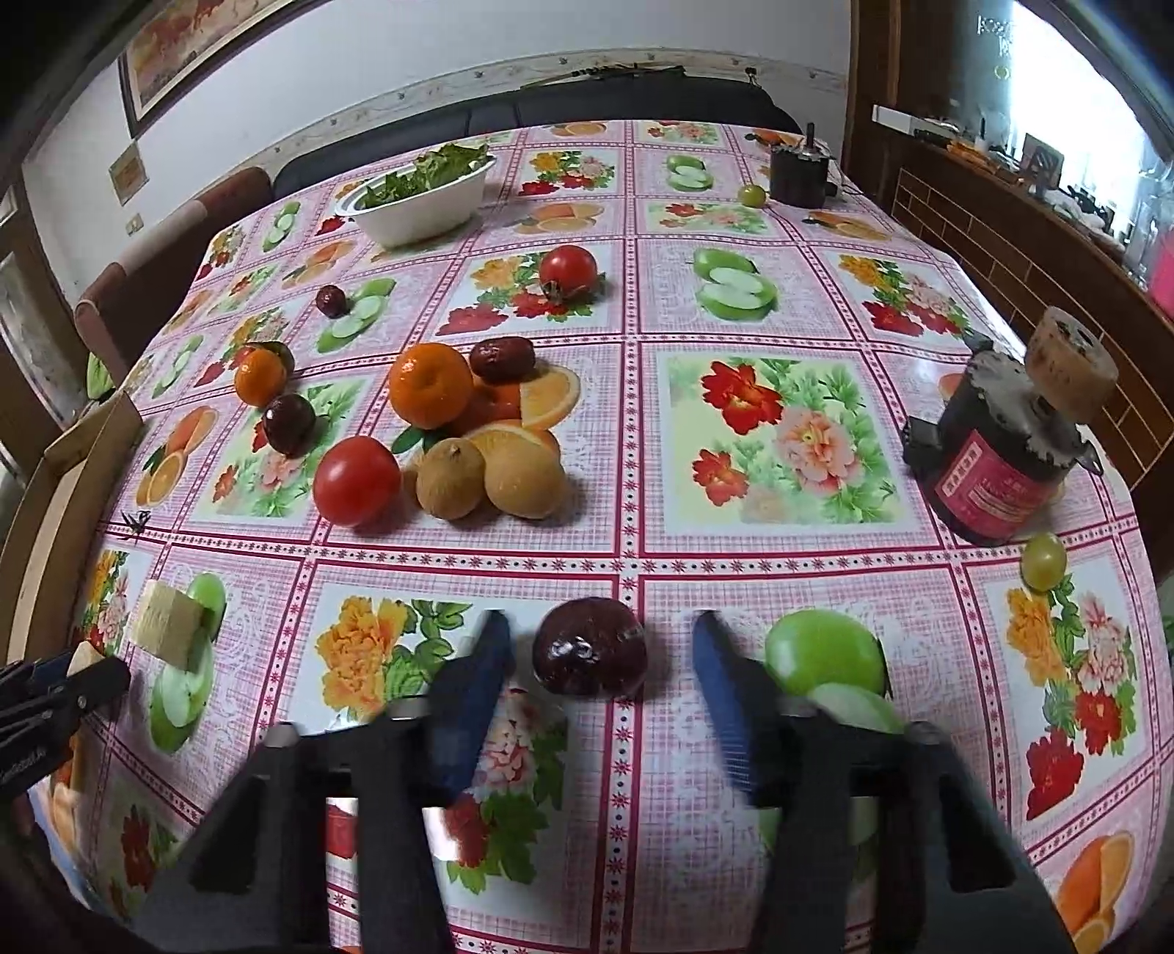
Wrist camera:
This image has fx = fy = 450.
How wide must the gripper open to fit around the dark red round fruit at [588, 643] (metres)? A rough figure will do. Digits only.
0.03

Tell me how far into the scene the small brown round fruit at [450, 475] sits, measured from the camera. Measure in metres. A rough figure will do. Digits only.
0.14

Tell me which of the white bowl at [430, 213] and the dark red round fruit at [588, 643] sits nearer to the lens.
dark red round fruit

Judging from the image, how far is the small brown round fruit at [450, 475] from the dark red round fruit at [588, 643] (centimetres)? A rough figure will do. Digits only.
7

